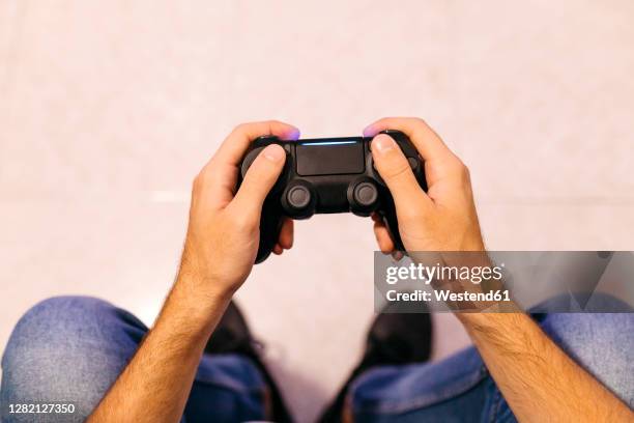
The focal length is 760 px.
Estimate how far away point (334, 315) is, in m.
0.899
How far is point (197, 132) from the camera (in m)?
0.976
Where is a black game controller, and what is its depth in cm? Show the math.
Pixel: (327, 182)
Edges: (238, 185), (423, 168)
Size in the image = sqrt((423 - 238)^2 + (185 - 168)^2) = 186 px
Physical size: about 16.0 cm
Depth = focal length * physical size / size in the image = 760 * 16.0 / 186 = 65.4 cm
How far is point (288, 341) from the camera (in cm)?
89.2
